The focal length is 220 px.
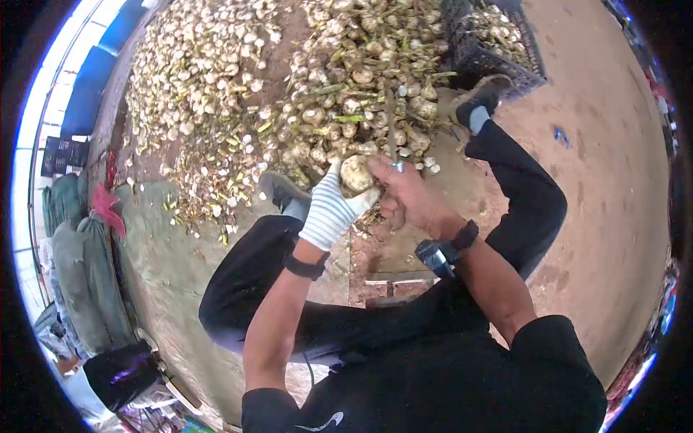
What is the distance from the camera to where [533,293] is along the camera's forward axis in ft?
2.196

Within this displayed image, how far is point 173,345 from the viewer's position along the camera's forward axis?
35.20 inches

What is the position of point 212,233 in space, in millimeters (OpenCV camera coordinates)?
(-560, 101, 779)

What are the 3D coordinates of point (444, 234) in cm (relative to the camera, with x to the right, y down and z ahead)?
(14.0, 3.7, 30.1)

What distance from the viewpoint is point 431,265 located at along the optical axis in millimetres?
292

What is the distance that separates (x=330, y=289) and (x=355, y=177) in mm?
516

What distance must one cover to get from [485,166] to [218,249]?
1.065 metres

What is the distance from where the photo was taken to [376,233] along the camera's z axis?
69.7 cm

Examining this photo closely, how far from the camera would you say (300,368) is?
2.437ft

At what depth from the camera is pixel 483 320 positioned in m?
0.355

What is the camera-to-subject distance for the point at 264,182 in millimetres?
681

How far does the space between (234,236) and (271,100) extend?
1.776 feet

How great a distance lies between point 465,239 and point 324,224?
21.1cm

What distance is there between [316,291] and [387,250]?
11.16 inches

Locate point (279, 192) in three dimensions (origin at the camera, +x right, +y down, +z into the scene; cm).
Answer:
(-20.8, -4.8, 64.0)

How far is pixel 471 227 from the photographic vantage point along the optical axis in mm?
292

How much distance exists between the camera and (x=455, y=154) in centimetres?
65.5
